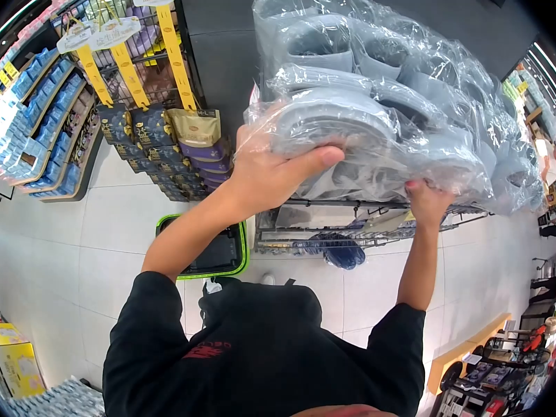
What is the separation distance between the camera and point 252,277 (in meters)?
1.497

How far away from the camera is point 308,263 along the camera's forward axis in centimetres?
163.8

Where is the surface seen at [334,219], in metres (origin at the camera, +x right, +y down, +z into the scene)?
(0.171, 0.033, 0.629)

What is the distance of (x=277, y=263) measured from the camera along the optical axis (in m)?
1.653

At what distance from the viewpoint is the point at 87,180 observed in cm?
154.2

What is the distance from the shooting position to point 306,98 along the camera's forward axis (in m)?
0.116

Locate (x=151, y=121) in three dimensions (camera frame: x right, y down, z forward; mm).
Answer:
(-456, -323, 631)

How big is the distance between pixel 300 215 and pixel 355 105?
1.730 ft

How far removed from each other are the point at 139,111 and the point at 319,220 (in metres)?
0.738

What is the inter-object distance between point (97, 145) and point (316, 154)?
2.573 m

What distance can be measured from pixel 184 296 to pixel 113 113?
1.357 meters

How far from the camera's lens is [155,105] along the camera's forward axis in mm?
600

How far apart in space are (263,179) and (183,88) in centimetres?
57.1

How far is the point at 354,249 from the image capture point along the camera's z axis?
129.8 centimetres

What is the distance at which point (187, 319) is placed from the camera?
1380 mm

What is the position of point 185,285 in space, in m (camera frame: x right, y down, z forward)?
(-0.691, 0.581, 1.419)

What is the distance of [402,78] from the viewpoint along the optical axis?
0.264 meters

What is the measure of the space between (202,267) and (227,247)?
247 mm
